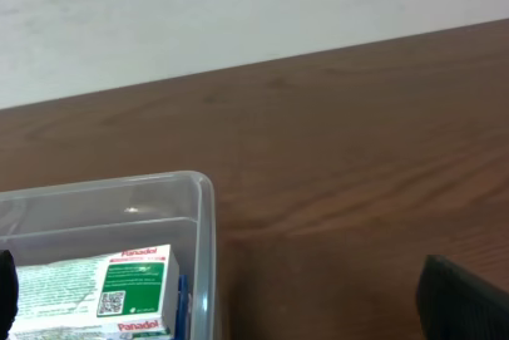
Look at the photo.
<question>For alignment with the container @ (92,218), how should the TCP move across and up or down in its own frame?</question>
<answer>85 mm to the left, 94 mm down</answer>
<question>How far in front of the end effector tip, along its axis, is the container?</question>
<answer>156 mm</answer>
